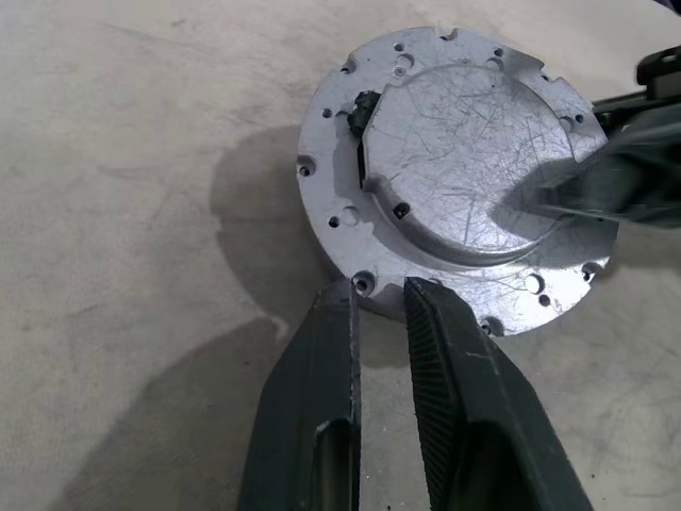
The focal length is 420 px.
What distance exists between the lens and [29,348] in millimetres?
88

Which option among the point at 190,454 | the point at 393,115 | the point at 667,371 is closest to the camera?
the point at 190,454

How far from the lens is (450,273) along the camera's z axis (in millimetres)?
107

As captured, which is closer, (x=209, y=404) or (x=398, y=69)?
(x=209, y=404)

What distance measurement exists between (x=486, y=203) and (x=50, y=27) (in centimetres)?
14.3

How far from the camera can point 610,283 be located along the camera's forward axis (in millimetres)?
156

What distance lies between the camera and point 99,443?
83mm

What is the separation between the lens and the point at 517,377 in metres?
0.065

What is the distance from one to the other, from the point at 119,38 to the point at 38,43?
0.075 ft

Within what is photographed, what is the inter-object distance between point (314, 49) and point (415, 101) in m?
0.074

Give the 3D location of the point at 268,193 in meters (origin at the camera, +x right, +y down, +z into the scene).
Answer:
(-0.021, -0.019, 0.121)

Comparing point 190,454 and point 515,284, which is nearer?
point 190,454

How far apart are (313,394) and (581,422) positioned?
10.1 centimetres

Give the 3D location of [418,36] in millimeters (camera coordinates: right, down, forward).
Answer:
(24, -66, 123)

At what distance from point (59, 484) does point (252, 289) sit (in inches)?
2.17

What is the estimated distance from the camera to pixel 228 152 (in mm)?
127

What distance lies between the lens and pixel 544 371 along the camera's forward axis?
12.6 cm

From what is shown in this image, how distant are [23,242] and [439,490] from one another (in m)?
0.105

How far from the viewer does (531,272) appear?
11.1 cm

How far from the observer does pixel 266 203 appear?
4.69 inches

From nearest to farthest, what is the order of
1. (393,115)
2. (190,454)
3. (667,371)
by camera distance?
(190,454)
(393,115)
(667,371)

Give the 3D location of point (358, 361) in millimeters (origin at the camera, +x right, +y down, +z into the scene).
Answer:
(3, 18, 72)

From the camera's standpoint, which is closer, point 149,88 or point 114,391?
point 114,391
